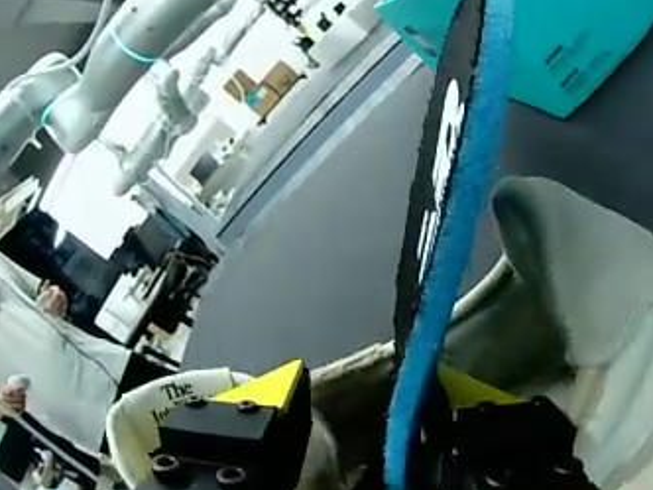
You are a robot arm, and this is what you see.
Input: camera to point [323, 22] longer than camera to point [518, 433]?
Output: Yes.
Input: what depth is point [262, 209] at
Give it in cm.
Output: Roughly 125 centimeters.
Input: What's the front-to-back distance from point [205, 61] to point [231, 154], relative to the camera? Give it in cm.
Output: by 233 centimeters
Input: Give the depth of point [339, 158] relative to the camera. Give it in cm.
Output: Estimated at 70 centimeters.
Input: Could you estimate how far point [467, 195] is from the camera? Give it in cm.
Output: It's about 6 centimeters away.
Input: Estimate, in the real 3D scene, the distance from point [231, 154] to point [205, 61]. Give it in cm.
Output: Best guess: 236 centimeters.
